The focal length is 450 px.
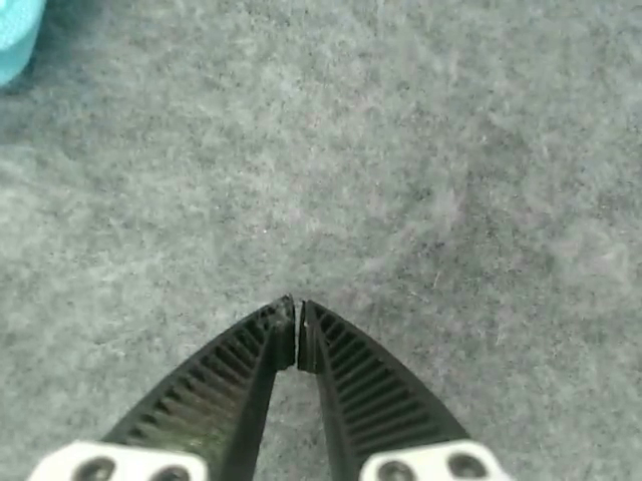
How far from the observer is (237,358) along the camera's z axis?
4.09 inches

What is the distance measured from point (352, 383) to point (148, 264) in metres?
0.08

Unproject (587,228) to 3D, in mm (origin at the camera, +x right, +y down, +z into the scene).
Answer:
(97, -5, 172)

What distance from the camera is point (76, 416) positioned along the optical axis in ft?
0.42

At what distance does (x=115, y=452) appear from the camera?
2.78 inches

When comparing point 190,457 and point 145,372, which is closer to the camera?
point 190,457

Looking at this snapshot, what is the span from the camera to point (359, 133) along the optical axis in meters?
0.16

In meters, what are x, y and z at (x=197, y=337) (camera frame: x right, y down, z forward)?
(-0.041, 0.029, 0.138)

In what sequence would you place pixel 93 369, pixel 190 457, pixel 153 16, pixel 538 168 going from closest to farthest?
pixel 190 457 → pixel 93 369 → pixel 153 16 → pixel 538 168

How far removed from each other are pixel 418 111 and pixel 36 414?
155 mm

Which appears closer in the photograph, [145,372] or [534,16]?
[145,372]

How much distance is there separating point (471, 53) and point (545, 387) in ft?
0.41

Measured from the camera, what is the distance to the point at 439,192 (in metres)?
0.16

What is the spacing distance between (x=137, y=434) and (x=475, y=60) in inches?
6.57

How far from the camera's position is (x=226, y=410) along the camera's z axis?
0.286 feet

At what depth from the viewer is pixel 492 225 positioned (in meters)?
0.16

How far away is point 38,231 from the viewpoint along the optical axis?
134 mm

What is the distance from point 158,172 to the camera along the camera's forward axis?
0.14 meters

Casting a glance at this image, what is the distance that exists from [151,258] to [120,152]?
35 mm

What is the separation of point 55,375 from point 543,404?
15.5cm

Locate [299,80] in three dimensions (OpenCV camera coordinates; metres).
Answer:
(-0.011, -0.057, 0.160)

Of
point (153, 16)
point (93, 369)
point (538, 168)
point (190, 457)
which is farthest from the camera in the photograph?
point (538, 168)

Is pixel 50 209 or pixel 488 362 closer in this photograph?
pixel 50 209
